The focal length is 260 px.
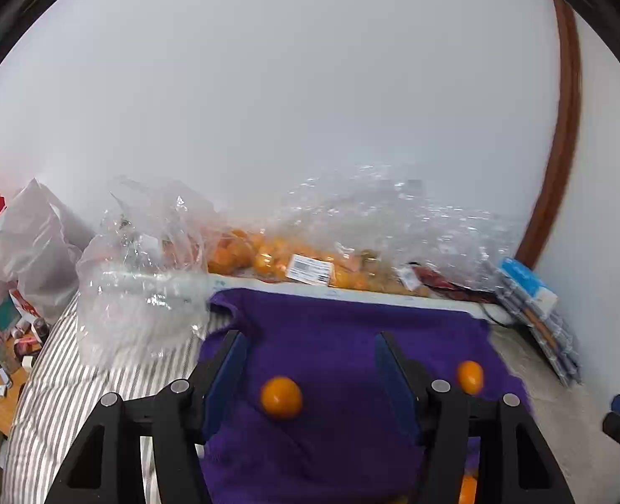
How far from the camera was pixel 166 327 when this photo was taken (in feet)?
0.779

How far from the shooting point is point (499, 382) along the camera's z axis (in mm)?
221

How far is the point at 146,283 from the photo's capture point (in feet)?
0.688

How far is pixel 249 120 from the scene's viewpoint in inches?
13.31

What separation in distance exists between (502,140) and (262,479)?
672mm

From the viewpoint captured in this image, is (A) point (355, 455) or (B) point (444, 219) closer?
(A) point (355, 455)

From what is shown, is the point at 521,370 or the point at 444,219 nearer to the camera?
the point at 521,370

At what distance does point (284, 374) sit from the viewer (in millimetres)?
221

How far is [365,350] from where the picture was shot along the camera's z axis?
269 millimetres

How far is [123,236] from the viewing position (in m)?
0.215

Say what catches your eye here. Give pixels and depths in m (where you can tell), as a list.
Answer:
- crumpled clear bag [143,289]
- purple towel [348,347]: 0.268 m

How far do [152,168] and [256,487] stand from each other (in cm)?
42.3

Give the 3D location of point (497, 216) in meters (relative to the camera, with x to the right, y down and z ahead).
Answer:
(0.440, -0.091, 0.487)

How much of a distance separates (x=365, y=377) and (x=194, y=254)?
0.228m

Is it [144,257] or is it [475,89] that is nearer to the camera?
[144,257]

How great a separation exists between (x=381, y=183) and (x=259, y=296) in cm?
28.2

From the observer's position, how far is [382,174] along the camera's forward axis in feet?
1.351

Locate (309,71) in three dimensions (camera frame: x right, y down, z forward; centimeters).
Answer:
(0.0, -27.2, 31.7)
